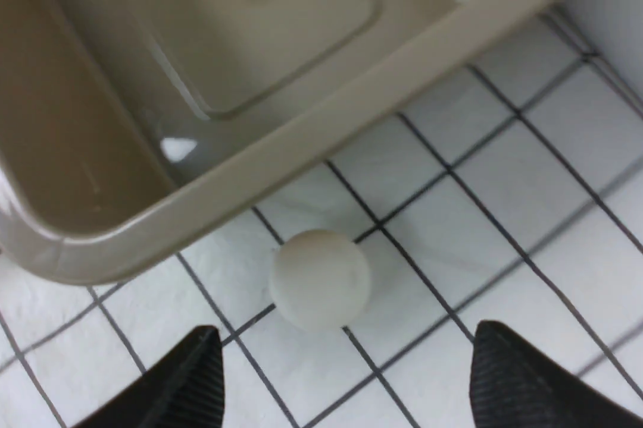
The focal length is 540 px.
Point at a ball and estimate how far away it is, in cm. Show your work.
Position in the image: (321, 268)
Edges: (270, 280), (370, 280)
Apparent size = 370 - 270 = 100 px
Physical size ≈ 4.3 cm
Distance from the camera = focal length · physical size / apparent size = 540 · 4.3 / 100 = 23.2 cm
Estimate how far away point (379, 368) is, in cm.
22.6
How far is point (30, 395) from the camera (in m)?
0.234
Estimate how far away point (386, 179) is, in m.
0.241
